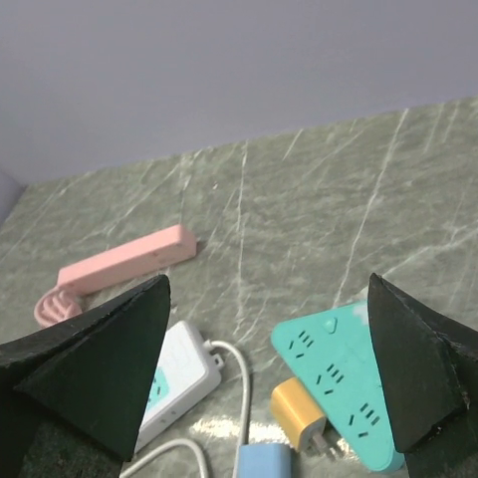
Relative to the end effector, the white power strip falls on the left.
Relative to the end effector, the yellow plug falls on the right.
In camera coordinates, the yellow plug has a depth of 30.7 cm.
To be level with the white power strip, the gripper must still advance 5.8 cm.
